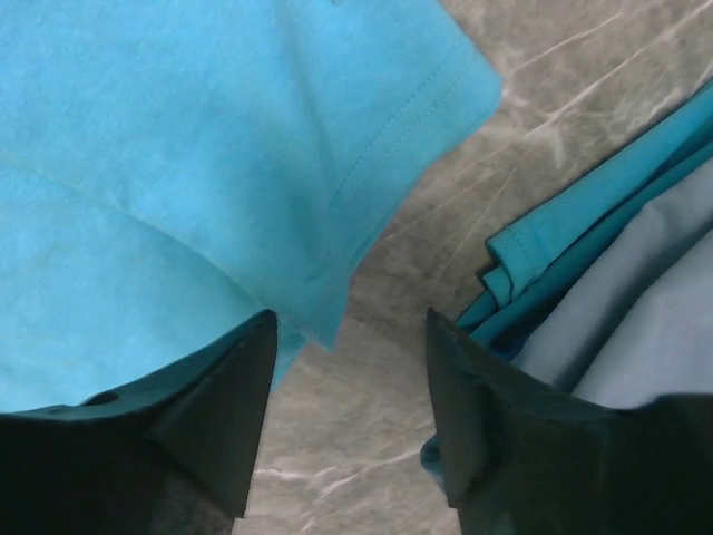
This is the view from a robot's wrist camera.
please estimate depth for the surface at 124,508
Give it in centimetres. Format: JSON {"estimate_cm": 6.1}
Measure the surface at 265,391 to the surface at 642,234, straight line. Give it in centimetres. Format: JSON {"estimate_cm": 14.0}
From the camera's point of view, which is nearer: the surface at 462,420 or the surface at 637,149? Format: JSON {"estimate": "surface at 462,420"}
